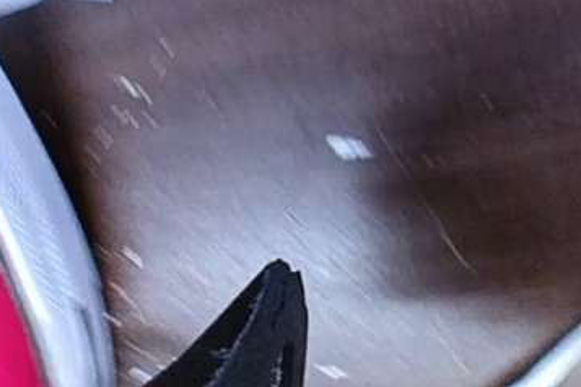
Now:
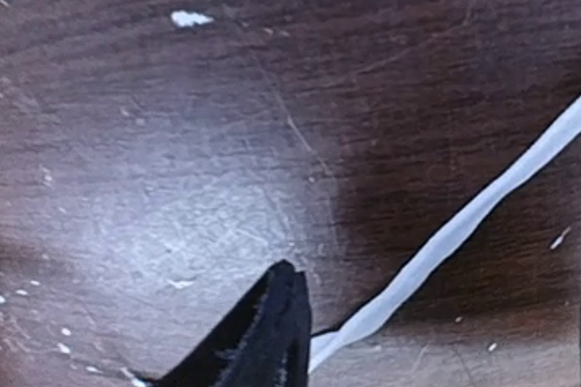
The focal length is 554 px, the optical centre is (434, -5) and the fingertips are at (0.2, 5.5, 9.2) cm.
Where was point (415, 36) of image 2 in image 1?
[567, 167]
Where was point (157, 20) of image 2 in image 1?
[313, 145]
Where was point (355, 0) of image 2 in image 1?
[509, 133]
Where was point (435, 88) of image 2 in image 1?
out of view
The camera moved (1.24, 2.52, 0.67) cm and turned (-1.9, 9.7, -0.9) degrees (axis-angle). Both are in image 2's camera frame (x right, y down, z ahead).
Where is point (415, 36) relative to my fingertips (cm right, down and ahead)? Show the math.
In image 1: (567, 167)
Lens distortion: too large to triangulate
Depth: about 11.2 cm
Right of the camera = (x - centre x) * depth / focal length = (415 - 434) * 11.2 / 554 = -0.4 cm
Down from the camera = (y - centre y) * depth / focal length = (36 - (-5)) * 11.2 / 554 = 0.8 cm
Offset = (right, down, depth) - fingertips = (-0.4, 0.8, 11.2) - (0.2, 5.5, 9.2) = (-0.6, -4.7, 2.0) cm
Between the fingers? no
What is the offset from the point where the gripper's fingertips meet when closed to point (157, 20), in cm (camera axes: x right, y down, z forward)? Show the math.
In image 1: (313, 145)
Lens distortion: noticeable, but triangulation still works here
Corrected for the turn = (313, 145) rotated by (1.9, -9.7, 0.9) degrees = (209, 130)
Shift in y = 130 - 20 = 110 px
Pixels from centre = 130 - (-5) = 135 px
Depth = (focal length * move down - pixels from centre * move ahead) / shift = (554 * 2.52 - 135 * 0.67) / 110 = (1396.08 - 90.45) / 110 = 1305.63 / 110 = 11.9 cm
Right of the camera: about -6.5 cm
Down from the camera: about 0.6 cm
Offset = (right, down, depth) - fingertips = (-6.5, 0.6, 11.9) - (0.2, 5.5, 9.2) = (-6.7, -4.9, 2.7) cm
Between the fingers? no
